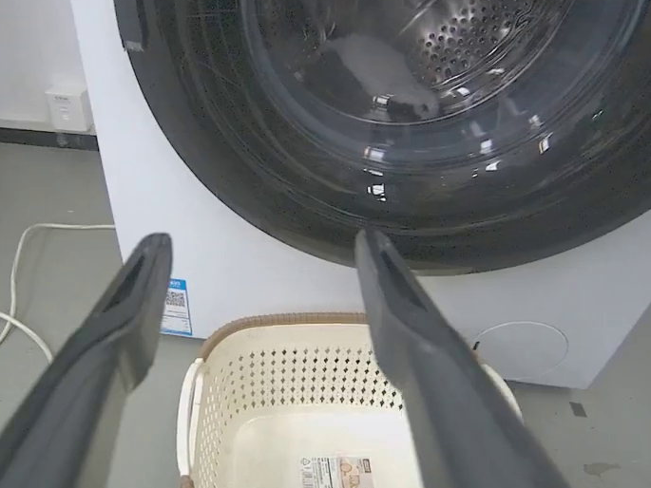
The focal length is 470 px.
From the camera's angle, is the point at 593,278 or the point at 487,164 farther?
the point at 593,278

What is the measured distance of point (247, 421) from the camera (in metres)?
0.58

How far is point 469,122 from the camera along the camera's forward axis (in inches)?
17.69

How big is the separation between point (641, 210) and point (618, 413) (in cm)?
38.1

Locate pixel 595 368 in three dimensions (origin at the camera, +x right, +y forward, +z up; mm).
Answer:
(333, 617, -155)

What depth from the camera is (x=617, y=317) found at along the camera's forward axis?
0.56m

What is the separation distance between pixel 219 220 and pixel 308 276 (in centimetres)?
12.5

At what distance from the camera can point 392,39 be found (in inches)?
16.45

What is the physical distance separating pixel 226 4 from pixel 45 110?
0.91 metres

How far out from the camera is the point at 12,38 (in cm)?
93.1

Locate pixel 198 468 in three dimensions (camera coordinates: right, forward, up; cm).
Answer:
(-11.5, 41.8, -20.4)

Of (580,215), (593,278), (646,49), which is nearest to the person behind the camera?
(646,49)

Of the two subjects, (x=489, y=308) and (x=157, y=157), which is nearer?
(x=157, y=157)

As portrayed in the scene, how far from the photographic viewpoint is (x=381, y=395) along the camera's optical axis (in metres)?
0.60

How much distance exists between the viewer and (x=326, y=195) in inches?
17.39

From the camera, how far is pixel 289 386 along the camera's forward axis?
23.00 inches

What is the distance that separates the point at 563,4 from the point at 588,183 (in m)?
0.15

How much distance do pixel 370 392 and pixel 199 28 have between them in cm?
46.2

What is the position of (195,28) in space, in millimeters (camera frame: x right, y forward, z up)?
(-107, 362, 177)

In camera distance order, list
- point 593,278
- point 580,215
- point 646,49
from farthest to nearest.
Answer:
point 593,278
point 580,215
point 646,49

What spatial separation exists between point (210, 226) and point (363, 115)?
0.681ft

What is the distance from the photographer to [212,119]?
1.316 feet

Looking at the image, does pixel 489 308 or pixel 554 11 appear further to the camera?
pixel 489 308
